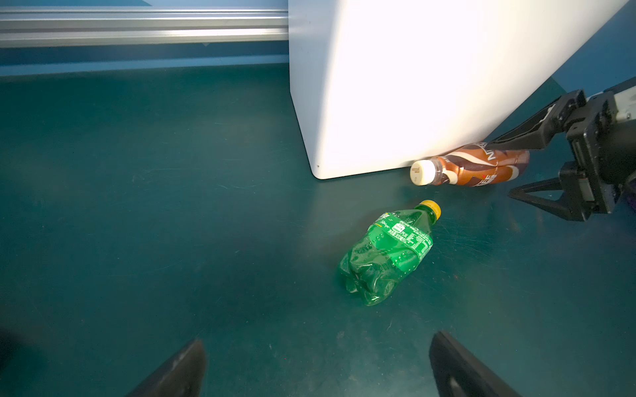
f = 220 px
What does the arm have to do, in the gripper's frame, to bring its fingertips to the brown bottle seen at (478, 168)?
220 mm right; 7 mm up; 223 mm forward.

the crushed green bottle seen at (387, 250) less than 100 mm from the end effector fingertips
No.

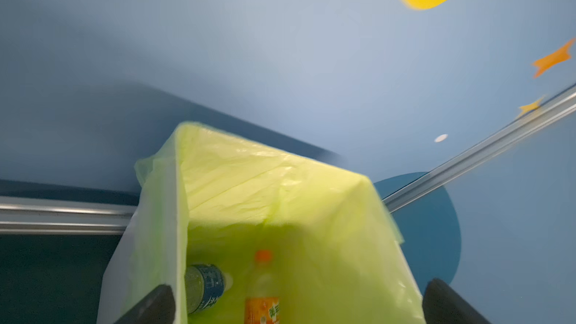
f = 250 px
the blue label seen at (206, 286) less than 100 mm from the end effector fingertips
No.

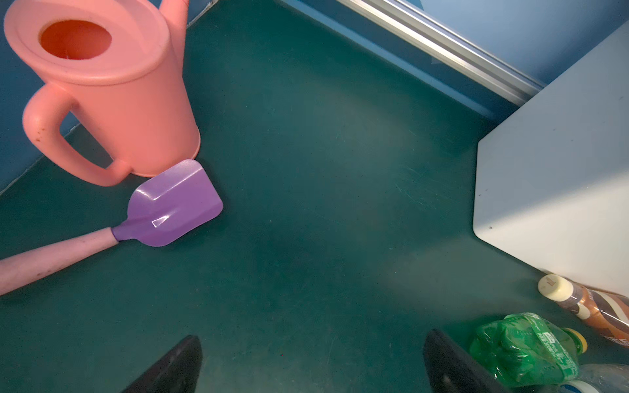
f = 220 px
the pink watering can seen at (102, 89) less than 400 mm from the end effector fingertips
Yes.

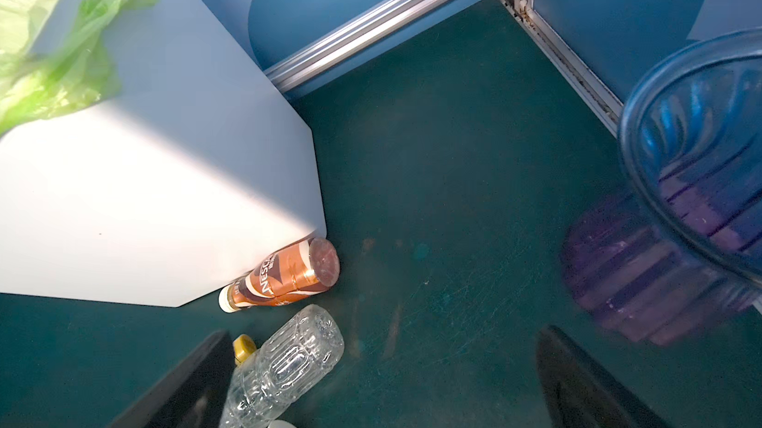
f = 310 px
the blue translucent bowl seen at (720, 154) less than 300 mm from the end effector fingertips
Yes.

